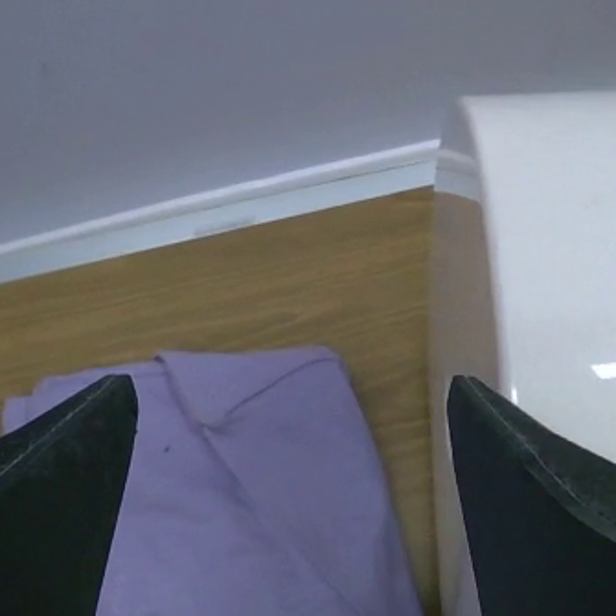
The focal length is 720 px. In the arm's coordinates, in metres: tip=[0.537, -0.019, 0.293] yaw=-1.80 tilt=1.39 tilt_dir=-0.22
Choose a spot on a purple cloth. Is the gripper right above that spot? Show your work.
Purple cloth: at (256, 574)
Where the gripper would land: (336, 574)
Error right in the picture ≈ -0.040 m
Error up in the picture ≈ 0.002 m
Picture right, in the arm's axes = (cos(yaw), sin(yaw)) = (cos(-1.80), sin(-1.80)) = (-0.227, -0.974)
Picture up, in the arm's axes = (-sin(yaw), cos(yaw)) = (0.974, -0.227)
Move = error right * picture right + error up * picture up = -0.040 * (-0.227, -0.974) + 0.002 * (0.974, -0.227) = (0.011, 0.039) m
Target = tip + move = (0.537, -0.019) + (0.011, 0.039) = (0.548, 0.020) m
Length of the move = sqrt(0.011^2 + 0.039^2) = 0.041 m
Lined up (within 0.02 m)? 0.041 >= 0.02, so no
